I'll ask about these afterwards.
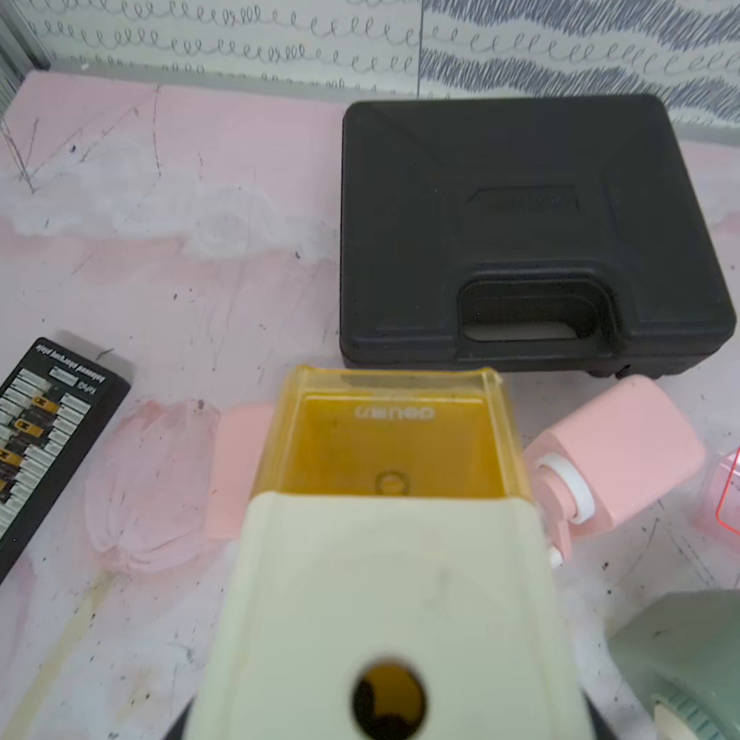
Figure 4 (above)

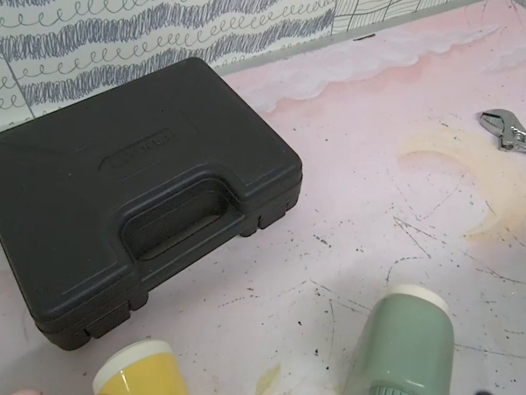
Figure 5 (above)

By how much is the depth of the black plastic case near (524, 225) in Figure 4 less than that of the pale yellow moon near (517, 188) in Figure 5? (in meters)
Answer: 0.163 metres
